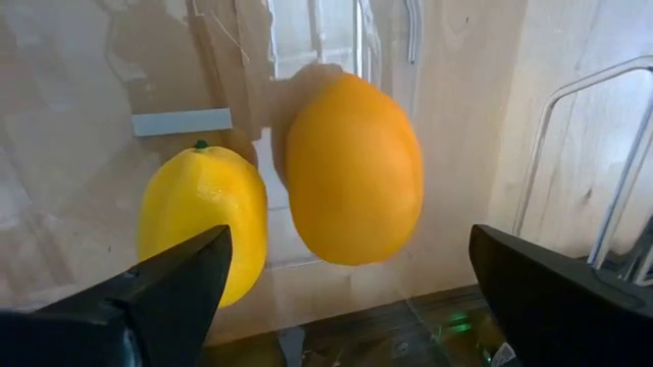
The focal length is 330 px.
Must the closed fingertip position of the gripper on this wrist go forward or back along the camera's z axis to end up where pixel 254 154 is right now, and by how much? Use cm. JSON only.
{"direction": "forward", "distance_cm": 5.1}

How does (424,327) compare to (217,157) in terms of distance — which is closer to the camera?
(217,157)

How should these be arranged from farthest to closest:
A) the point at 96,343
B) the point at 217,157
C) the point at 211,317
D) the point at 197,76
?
the point at 197,76 → the point at 217,157 → the point at 211,317 → the point at 96,343

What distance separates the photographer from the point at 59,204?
146mm

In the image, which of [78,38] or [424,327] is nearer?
[78,38]

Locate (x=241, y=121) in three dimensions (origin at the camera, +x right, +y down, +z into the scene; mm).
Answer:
(-39, -29, 152)

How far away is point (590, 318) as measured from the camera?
69mm

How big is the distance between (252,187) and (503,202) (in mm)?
171

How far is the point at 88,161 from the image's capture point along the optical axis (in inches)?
5.61

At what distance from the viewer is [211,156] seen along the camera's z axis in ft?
0.378

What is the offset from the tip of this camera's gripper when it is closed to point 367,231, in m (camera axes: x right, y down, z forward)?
(0.005, -0.001, 0.013)

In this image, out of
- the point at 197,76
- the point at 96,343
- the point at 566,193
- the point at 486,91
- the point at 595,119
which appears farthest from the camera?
the point at 566,193

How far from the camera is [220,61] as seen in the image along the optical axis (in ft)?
0.461

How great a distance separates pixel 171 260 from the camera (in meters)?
0.077

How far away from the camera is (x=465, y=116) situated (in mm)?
183

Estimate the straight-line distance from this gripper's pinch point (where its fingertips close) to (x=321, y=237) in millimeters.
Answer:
22

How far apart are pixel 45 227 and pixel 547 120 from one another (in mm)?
271

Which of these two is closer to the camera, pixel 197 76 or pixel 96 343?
pixel 96 343

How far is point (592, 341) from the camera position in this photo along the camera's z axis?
69 millimetres

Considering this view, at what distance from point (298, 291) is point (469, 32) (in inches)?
6.67

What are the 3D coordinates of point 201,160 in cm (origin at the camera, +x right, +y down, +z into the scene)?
(-4.1, -0.8, 11.1)

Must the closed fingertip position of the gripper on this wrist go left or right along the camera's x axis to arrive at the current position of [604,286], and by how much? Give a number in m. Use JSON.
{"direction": "right", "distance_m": 0.046}

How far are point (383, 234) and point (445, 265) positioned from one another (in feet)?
0.408

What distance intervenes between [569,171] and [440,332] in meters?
0.144

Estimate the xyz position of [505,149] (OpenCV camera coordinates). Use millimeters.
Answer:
(108, -21, 199)

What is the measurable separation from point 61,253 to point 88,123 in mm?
66

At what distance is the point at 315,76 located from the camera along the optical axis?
153 mm
